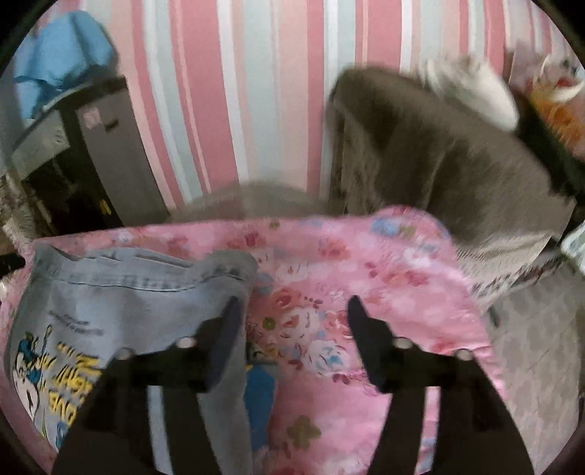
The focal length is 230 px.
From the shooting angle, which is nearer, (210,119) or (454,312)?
(454,312)

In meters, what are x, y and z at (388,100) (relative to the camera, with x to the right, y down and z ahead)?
(0.161, -0.235, 0.300)

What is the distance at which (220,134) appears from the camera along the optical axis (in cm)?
63.3

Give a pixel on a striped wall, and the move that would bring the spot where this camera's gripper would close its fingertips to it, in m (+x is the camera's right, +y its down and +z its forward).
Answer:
(256, 91), offset (-0.106, -0.467, 0.416)

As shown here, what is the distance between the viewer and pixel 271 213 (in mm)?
692

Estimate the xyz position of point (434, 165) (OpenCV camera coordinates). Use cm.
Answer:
(19.6, -10.3, 25.3)

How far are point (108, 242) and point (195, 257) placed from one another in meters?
0.20

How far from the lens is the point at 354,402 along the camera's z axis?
0.478 ft

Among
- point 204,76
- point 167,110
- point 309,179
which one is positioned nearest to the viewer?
point 204,76

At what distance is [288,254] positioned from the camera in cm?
26.6

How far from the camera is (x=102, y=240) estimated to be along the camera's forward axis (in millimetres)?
302

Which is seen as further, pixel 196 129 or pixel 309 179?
pixel 309 179

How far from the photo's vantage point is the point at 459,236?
29.3 centimetres

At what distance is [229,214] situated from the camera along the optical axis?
69.6cm

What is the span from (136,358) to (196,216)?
2.209 ft

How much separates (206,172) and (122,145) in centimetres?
32.0

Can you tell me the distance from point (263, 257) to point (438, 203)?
0.27 m

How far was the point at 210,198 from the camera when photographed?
0.74 m
